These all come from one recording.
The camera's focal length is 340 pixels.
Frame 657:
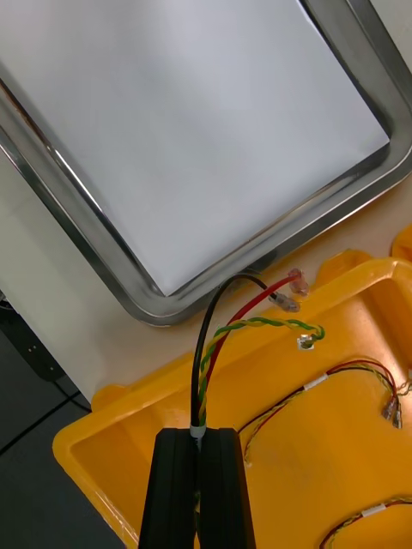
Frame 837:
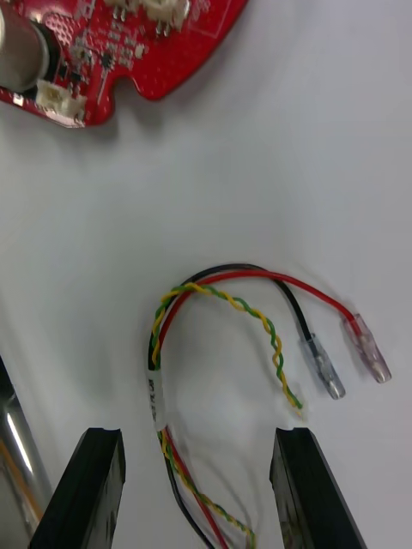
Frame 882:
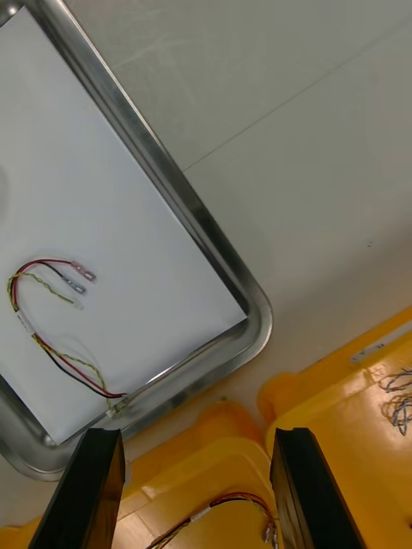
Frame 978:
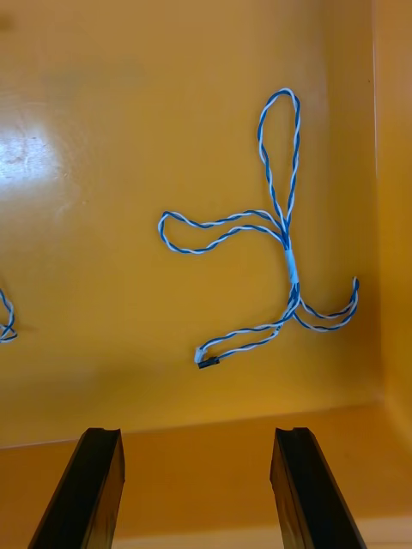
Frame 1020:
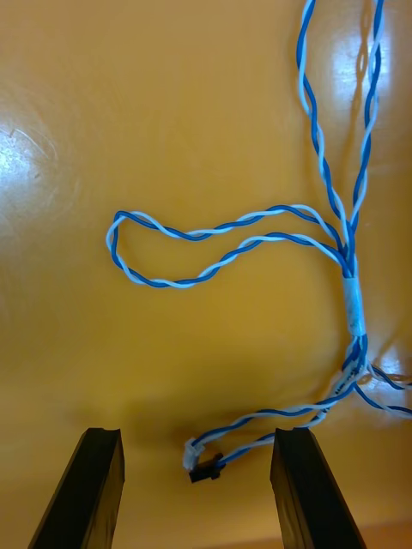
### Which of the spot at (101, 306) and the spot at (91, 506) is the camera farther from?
The spot at (101, 306)

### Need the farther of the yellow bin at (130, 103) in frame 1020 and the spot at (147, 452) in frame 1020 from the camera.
The spot at (147, 452) in frame 1020

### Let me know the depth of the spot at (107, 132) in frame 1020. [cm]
8.7 centimeters

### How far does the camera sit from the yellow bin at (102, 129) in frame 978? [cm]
16.3 centimeters

